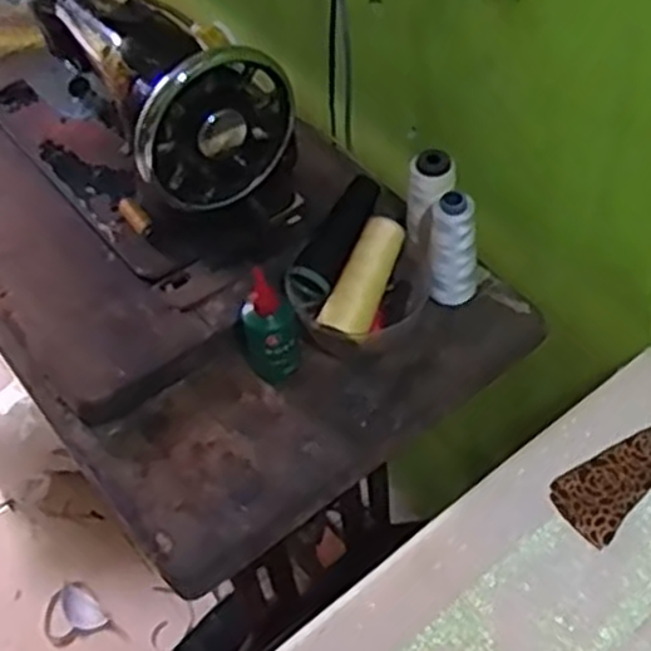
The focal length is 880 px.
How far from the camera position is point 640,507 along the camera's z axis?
0.641 meters

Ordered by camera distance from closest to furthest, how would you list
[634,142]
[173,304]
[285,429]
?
[634,142]
[285,429]
[173,304]

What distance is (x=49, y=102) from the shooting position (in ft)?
3.251

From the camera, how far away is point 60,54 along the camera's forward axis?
3.183 ft

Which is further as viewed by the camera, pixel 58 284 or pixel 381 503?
pixel 381 503

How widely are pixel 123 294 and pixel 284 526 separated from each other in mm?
275

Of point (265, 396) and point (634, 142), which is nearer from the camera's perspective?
point (634, 142)

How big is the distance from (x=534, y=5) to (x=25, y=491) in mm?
1171

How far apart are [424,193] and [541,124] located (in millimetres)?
116

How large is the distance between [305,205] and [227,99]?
19.9 centimetres

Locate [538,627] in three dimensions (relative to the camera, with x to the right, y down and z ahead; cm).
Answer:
(14.9, 21.1, 60.3)

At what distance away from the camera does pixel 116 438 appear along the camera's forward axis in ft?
2.422

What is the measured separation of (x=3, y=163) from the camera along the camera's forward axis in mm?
941

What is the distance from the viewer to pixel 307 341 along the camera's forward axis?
77.0 centimetres

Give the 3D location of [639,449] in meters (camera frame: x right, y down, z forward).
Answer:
(0.244, 0.096, 0.664)

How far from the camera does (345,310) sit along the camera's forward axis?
0.740 metres

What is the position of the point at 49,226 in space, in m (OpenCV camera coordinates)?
(-0.264, -0.096, 0.875)

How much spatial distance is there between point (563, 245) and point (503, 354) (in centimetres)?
12.3

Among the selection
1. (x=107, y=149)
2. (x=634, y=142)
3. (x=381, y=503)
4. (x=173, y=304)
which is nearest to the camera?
(x=634, y=142)

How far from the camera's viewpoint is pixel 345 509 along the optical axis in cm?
125.1

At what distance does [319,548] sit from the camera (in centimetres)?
124.3

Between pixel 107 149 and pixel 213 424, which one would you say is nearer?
pixel 213 424

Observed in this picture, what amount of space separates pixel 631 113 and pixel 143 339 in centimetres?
45.5
